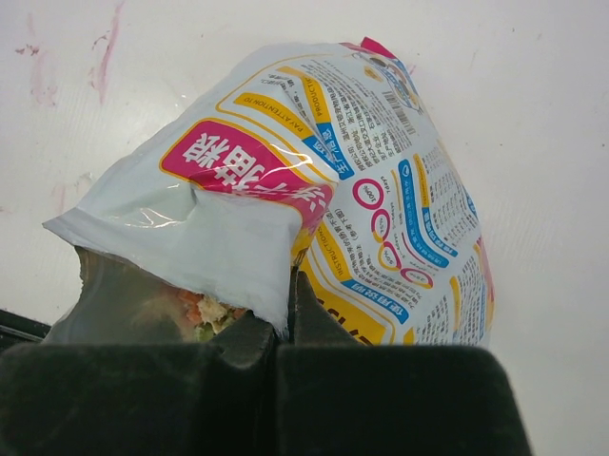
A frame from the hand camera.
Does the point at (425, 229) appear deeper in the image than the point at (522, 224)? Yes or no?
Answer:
No
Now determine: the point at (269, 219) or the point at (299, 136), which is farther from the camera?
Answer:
point at (299, 136)
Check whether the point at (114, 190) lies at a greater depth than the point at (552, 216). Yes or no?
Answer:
No
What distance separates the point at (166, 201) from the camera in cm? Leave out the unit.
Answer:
14.2
